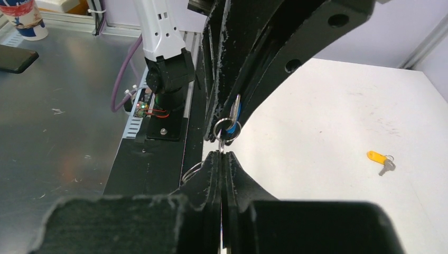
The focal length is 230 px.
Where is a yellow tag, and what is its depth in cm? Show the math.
Pixel: (378, 158)
Edges: (367, 153), (384, 160)
Size in pixels = sqrt((384 - 367)^2 + (160 - 153)^2) = 18 px
Physical size ≈ 3.9 cm
Distance from the camera = focal length * physical size / size in pixels = 230 * 3.9 / 18 = 49.8 cm
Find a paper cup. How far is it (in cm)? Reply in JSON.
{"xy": [30, 31], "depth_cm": 60.2}
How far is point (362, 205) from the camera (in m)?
0.033
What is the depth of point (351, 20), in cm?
9.1
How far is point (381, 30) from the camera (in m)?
0.694
